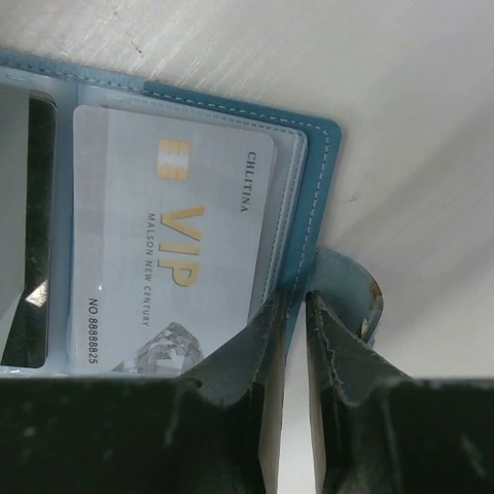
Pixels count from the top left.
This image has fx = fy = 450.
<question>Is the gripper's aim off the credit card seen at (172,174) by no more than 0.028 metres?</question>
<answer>No.</answer>
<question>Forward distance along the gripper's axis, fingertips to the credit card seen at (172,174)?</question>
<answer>13 millimetres.</answer>
